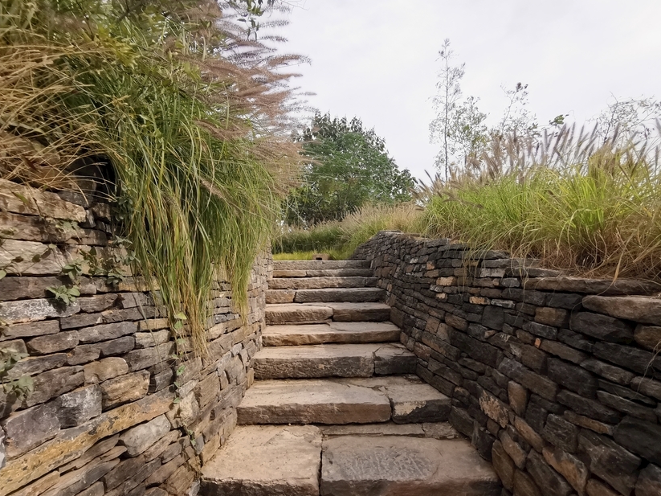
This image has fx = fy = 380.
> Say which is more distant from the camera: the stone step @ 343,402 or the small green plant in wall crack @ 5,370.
The stone step
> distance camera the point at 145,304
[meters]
1.669 m
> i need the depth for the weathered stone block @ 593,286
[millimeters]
1550 mm
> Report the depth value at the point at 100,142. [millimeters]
1449 mm
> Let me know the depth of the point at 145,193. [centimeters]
156.8 cm
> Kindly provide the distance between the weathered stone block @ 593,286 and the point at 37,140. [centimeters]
218.1 cm
